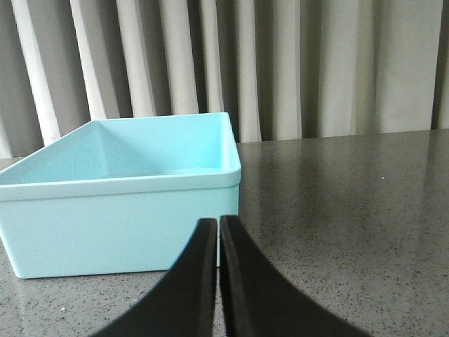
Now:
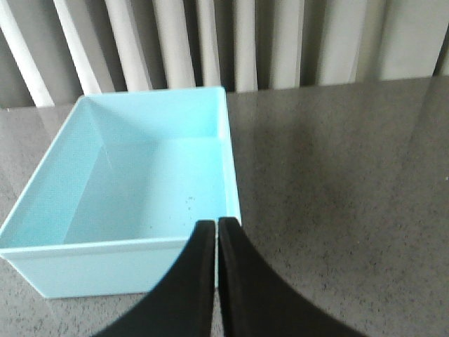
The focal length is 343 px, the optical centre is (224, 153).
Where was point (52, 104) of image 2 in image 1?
hidden
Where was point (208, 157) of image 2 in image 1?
hidden
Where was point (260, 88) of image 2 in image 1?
[264, 140]
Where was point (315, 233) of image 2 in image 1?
[325, 227]
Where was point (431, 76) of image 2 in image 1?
[429, 129]
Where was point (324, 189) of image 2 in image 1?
[332, 197]
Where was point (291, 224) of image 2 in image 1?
[299, 221]
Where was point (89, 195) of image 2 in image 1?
hidden
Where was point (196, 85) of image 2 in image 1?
hidden
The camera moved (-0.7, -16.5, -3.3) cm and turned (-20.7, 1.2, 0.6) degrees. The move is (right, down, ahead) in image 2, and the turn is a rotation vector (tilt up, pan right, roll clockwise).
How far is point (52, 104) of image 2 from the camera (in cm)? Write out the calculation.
Match in image 1: hidden, so can't triangulate
Depth by eye ≈ 75.5 cm
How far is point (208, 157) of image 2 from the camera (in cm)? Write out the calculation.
Match in image 1: hidden, so can't triangulate
Depth by eye ≈ 57.0 cm
